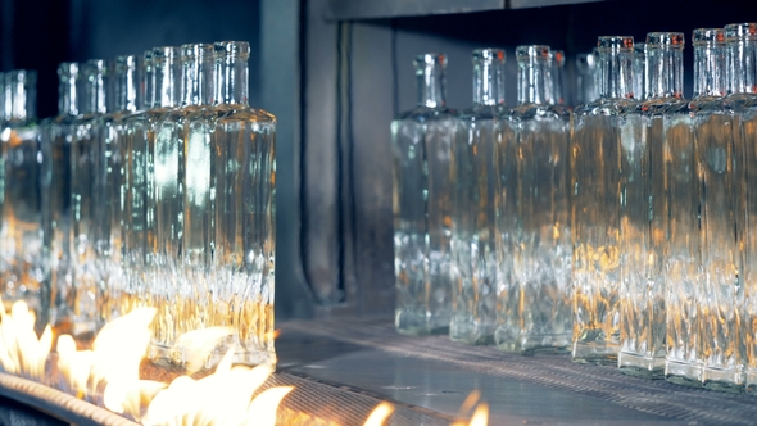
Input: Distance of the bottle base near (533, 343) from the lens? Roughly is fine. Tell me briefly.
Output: Somewhere near 1.6 m.
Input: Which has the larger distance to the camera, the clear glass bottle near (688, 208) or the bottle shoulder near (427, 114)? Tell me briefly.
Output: the bottle shoulder
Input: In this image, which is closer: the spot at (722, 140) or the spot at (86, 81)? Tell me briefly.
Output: The spot at (722, 140) is closer.
